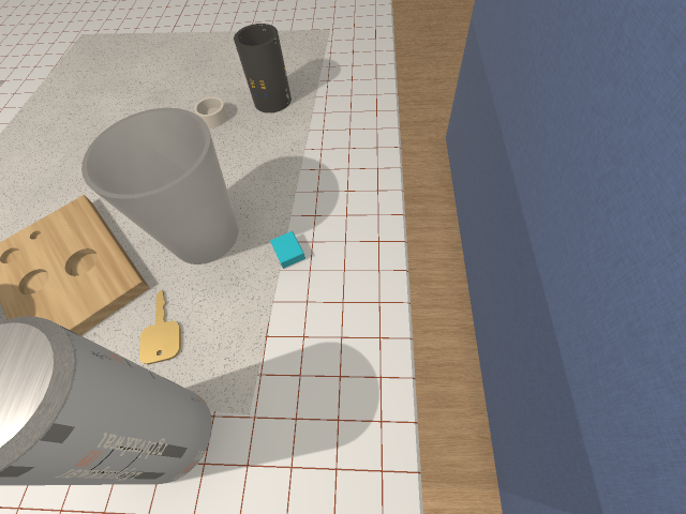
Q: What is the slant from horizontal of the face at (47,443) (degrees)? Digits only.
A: 90
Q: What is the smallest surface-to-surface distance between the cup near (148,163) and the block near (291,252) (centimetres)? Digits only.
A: 3.1
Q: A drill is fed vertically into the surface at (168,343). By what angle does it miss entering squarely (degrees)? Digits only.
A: 0
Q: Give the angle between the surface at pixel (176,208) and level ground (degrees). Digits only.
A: 83
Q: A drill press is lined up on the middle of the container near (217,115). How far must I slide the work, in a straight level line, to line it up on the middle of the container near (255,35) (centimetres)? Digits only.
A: 6.5
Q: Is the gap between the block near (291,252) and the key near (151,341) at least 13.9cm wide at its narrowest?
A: No.
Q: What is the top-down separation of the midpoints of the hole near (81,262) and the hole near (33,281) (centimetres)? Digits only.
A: 3.6
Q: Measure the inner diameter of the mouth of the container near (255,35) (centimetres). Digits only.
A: 3.4
